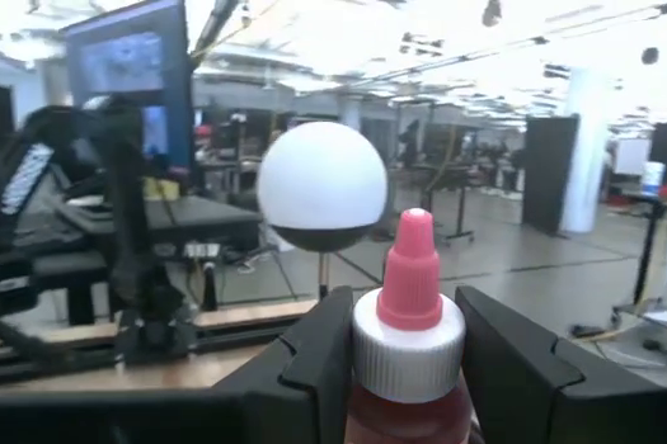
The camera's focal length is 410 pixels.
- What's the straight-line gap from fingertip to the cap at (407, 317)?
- 2.1 cm
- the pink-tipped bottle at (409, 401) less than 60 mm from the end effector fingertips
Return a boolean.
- true
